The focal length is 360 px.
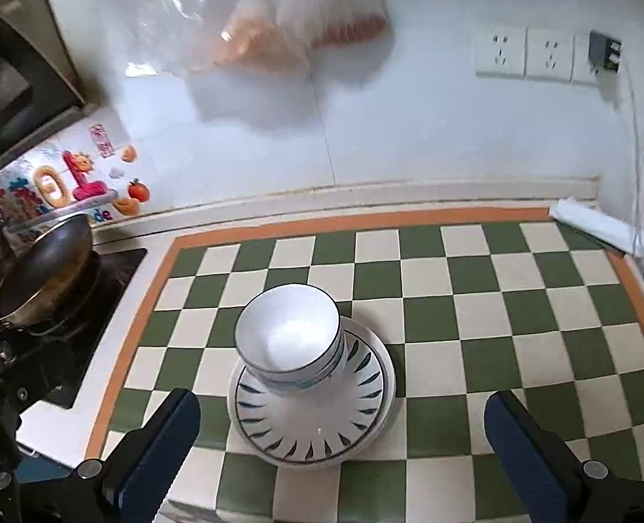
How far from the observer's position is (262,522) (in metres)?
0.330

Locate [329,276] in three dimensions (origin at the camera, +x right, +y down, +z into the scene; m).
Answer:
(0.011, 0.024, 0.573)

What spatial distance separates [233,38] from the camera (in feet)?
1.256

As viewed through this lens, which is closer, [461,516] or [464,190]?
[461,516]

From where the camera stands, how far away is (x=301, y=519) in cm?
31.8

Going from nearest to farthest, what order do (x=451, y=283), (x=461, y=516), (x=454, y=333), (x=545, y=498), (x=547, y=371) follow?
(x=545, y=498)
(x=461, y=516)
(x=547, y=371)
(x=454, y=333)
(x=451, y=283)

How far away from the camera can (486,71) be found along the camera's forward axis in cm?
47.6

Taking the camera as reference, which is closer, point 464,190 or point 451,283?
point 451,283

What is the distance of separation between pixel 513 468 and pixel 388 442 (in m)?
0.322

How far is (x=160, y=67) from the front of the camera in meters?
0.415

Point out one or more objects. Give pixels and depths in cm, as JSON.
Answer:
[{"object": "stacked plates", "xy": [311, 408], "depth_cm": 40.1}, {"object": "bowls", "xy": [291, 338], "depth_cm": 38.6}]

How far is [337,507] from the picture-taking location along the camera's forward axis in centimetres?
32.3

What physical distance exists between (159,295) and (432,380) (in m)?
0.504

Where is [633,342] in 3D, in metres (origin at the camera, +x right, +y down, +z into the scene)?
(0.438, 0.105, 0.361)

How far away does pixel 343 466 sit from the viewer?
357 millimetres

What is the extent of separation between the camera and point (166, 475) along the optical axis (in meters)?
0.083

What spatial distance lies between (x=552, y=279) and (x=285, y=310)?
399mm

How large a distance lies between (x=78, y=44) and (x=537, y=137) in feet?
2.842
